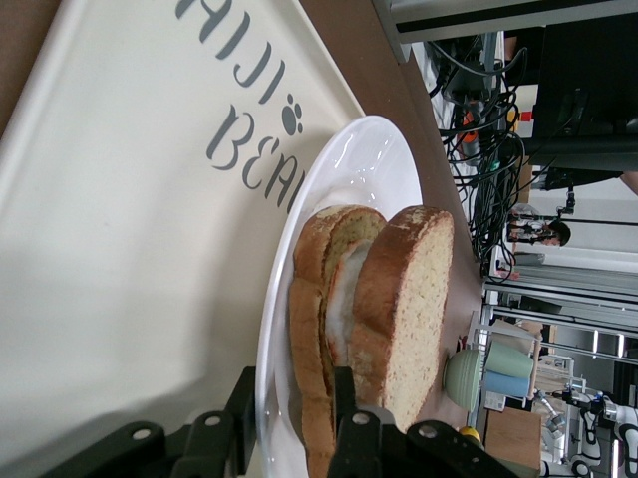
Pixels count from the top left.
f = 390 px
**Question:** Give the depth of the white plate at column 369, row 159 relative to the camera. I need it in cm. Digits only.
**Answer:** 23.1

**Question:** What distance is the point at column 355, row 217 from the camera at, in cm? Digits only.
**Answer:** 20.1

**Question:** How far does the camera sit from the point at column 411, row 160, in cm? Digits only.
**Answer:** 26.1

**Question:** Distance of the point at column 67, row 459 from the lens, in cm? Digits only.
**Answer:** 10.8

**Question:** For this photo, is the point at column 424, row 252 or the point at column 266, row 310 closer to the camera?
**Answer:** point at column 266, row 310

